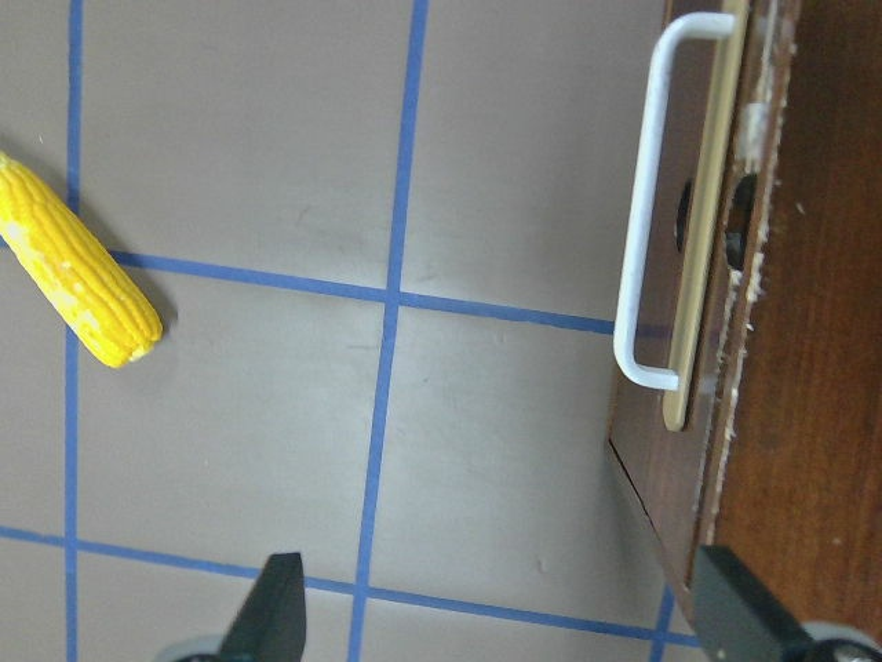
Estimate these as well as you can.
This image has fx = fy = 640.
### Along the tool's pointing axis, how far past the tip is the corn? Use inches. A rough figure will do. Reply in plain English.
11 inches more.

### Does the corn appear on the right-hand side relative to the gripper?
no

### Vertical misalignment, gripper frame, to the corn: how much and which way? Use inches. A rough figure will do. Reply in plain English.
Just 2 inches up.

